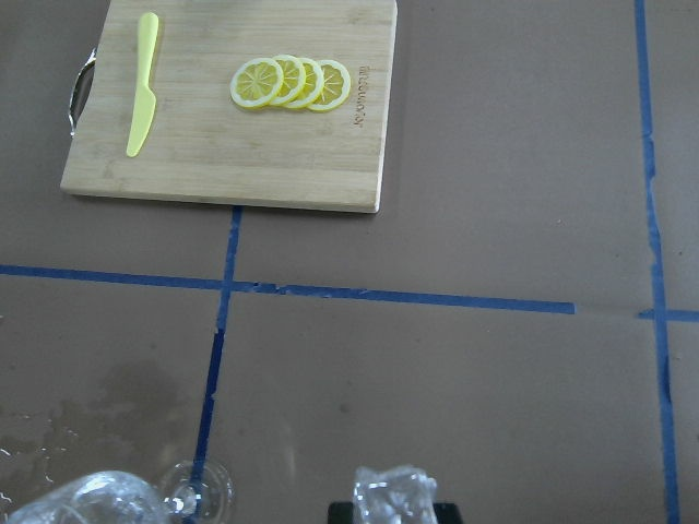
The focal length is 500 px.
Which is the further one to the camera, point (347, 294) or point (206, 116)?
point (206, 116)

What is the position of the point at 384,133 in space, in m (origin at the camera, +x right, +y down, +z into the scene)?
(0.034, -0.127, 0.505)

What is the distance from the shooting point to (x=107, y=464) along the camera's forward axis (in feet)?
1.50

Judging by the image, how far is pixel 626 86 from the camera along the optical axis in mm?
502

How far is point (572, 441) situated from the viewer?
0.42 m

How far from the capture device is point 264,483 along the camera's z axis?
0.44m

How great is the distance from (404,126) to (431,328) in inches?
8.19

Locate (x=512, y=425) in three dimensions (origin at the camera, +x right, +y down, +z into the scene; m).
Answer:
(0.138, 0.140, 0.430)

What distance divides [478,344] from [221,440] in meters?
0.24

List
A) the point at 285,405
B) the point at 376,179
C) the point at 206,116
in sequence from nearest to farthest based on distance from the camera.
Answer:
the point at 285,405
the point at 376,179
the point at 206,116

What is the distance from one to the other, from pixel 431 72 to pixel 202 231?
0.949ft

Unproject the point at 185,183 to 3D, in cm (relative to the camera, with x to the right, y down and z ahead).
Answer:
(-16.6, -7.7, 50.6)

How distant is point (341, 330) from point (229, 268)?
0.13 meters

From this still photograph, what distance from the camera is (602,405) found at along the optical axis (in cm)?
42.6

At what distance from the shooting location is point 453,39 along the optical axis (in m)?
0.54

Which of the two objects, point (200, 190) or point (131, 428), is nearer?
point (131, 428)

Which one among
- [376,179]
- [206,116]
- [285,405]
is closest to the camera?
[285,405]

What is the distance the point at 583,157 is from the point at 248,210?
1.090ft

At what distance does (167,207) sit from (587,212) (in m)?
0.41

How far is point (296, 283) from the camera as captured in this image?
48.3 centimetres

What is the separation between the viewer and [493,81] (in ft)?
1.71

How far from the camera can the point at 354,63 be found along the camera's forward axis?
522mm

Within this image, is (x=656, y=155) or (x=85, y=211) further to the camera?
(x=85, y=211)
